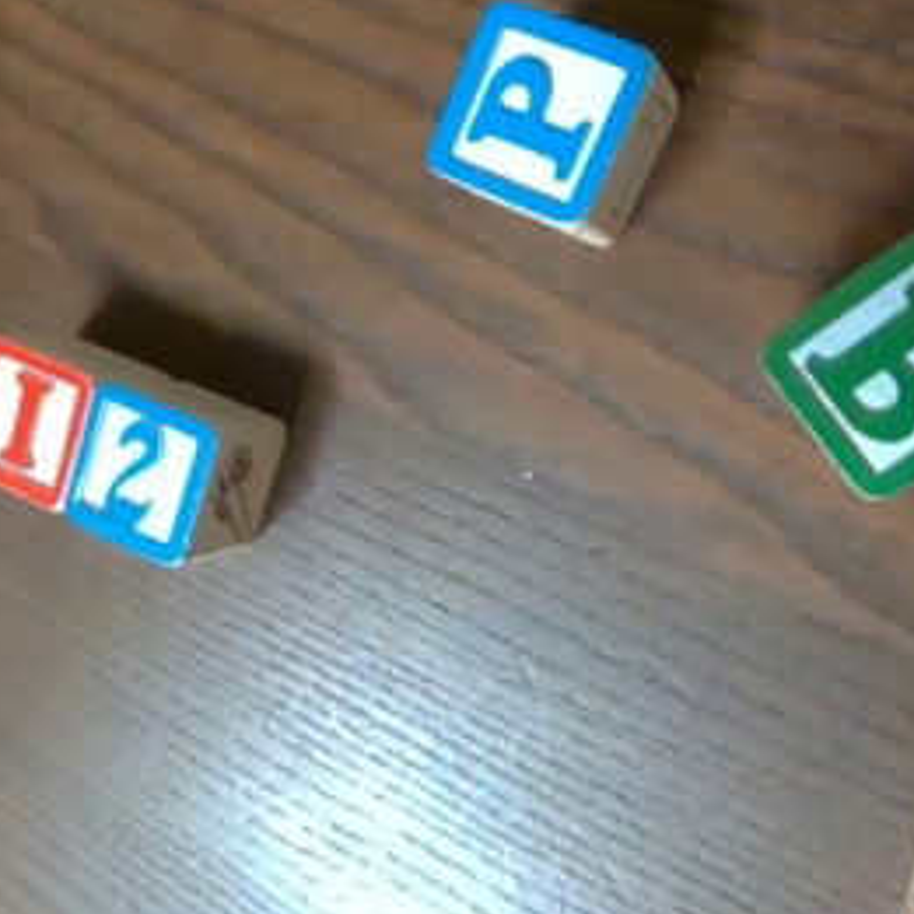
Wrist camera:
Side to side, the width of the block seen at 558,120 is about 0.036 m.
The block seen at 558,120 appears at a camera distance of 0.183 m.
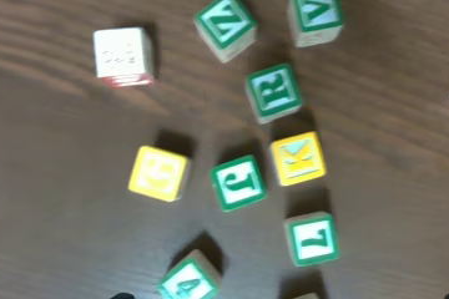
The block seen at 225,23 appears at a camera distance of 0.266 m.
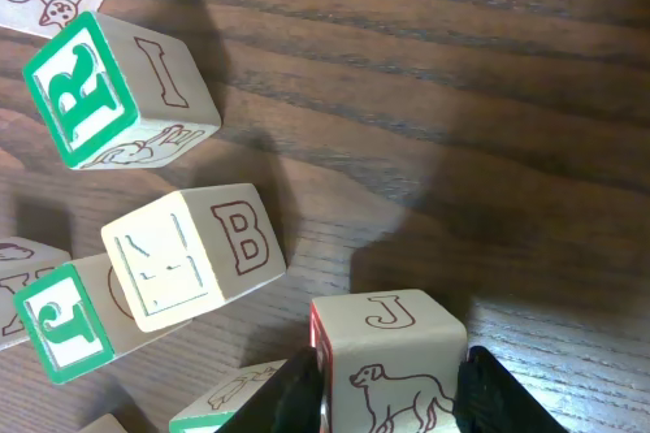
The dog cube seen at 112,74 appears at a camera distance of 0.101 m.
